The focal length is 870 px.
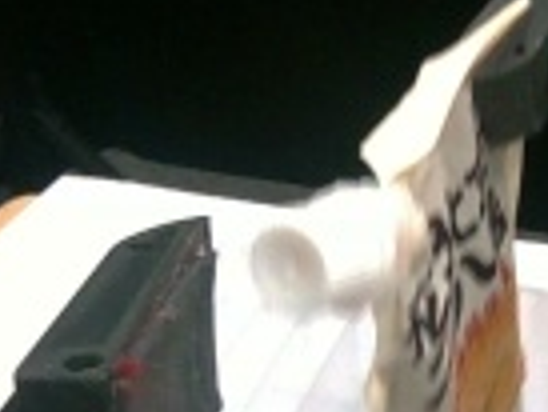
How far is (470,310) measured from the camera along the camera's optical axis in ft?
0.66

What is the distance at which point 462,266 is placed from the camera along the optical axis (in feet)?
0.64

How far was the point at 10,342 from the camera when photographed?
0.56 metres

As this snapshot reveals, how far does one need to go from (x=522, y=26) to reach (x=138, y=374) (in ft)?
0.49

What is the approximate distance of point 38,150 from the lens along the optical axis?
1.67m

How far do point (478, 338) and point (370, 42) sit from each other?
1.14 m

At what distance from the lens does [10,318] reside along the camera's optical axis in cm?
58.2

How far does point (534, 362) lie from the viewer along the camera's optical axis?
0.42 m

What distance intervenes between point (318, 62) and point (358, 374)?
38.85 inches

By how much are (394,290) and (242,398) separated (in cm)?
27.1

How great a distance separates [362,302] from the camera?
0.17 metres

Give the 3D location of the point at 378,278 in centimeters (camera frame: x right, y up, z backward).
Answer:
(2.0, -1.4, -16.6)

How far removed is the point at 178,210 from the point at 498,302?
0.48 m

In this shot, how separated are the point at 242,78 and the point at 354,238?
51.41 inches

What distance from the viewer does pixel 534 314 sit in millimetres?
416

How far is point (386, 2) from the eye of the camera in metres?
1.26

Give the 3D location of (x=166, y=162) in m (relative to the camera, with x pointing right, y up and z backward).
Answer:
(-0.191, 0.077, -1.617)

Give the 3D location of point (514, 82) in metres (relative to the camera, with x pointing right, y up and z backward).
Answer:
(0.053, 0.027, -0.188)
